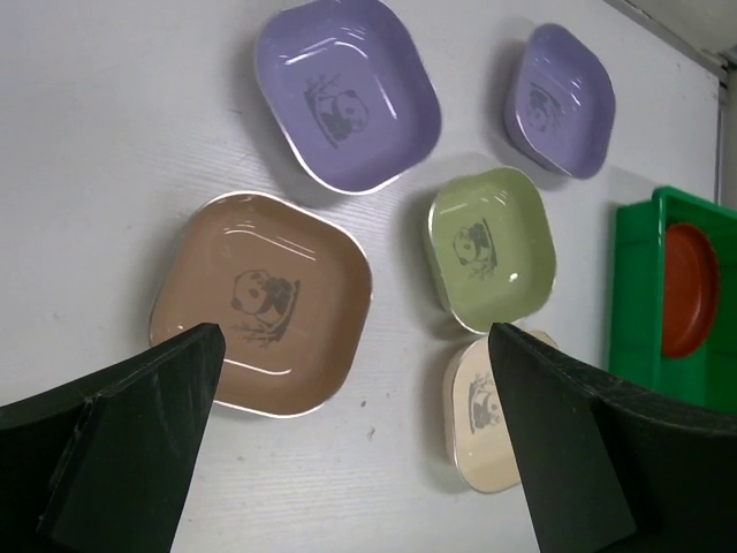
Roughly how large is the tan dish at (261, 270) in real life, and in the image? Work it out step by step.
Real span ≈ 14.5 cm
Edges: (224, 403), (304, 211)
Span in pixels = √((304 - 224)² + (403 - 211)²) = 208 px
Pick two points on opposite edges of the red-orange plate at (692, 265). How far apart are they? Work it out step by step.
Real span ≈ 16.9 cm
Edges: (689, 353), (693, 225)
Span in pixels = √((693 - 689)² + (353 - 225)²) = 128 px
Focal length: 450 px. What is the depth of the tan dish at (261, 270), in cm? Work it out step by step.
Depth = focal length · real span / span in pixels = 450 · 14.5 / 208 = 31.4 cm
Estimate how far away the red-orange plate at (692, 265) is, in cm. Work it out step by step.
Depth = focal length · real span / span in pixels = 450 · 16.9 / 128 = 59.4 cm
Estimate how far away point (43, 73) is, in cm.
27.6
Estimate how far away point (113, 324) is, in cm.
29.3
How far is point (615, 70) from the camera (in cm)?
55.6
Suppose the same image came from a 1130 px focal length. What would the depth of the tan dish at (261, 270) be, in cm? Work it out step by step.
Depth = focal length · real span / span in pixels = 1130 · 14.5 / 208 = 78.8 cm
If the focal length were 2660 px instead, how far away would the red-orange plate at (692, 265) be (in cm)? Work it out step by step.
Depth = focal length · real span / span in pixels = 2660 · 16.9 / 128 = 351.2 cm
